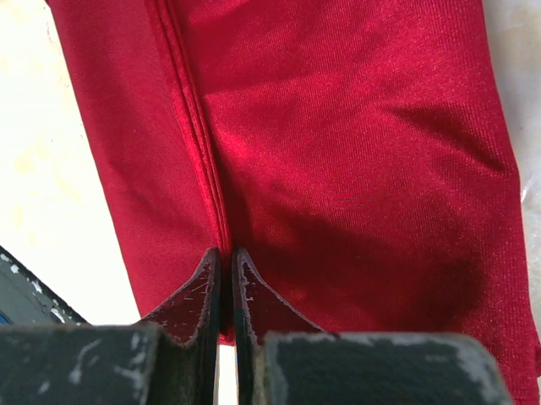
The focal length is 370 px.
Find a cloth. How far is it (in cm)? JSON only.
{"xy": [297, 134], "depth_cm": 12.9}
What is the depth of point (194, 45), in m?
0.146
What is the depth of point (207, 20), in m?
0.141
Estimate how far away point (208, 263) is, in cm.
12.1
